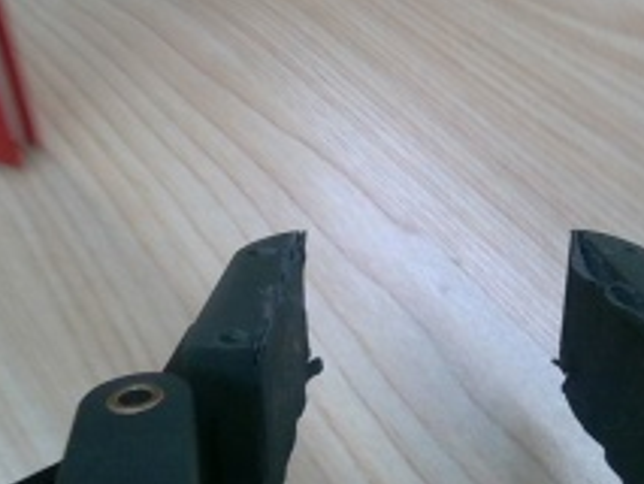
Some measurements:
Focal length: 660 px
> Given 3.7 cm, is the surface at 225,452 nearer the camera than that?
nope
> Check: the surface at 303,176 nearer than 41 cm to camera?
yep
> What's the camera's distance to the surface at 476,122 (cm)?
17.7 cm
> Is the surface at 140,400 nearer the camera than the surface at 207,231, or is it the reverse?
the surface at 140,400
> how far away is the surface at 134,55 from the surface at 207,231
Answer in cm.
7.4 cm
